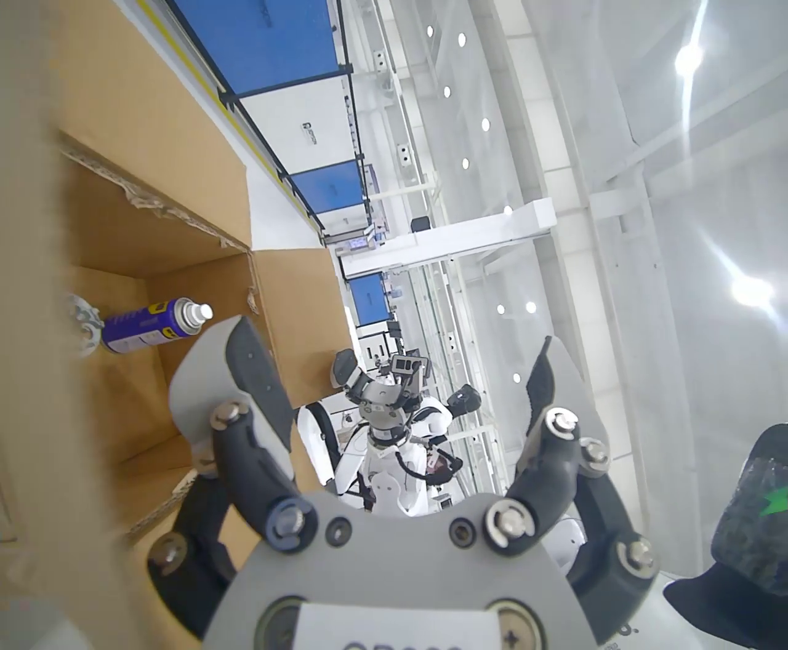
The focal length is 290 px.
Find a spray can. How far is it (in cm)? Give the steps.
Pixel: (148, 322)
Opposite edges: (101, 339), (212, 309)
Span in pixels = sqrt((212 - 101)^2 + (339 - 309)^2) = 115 px
Actual span ≈ 12.1 cm
Depth = focal length * actual span / span in pixels = 290 * 12.1 / 115 = 30.5 cm
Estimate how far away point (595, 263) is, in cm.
460.6
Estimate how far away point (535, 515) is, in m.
0.061
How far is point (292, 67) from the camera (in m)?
2.227
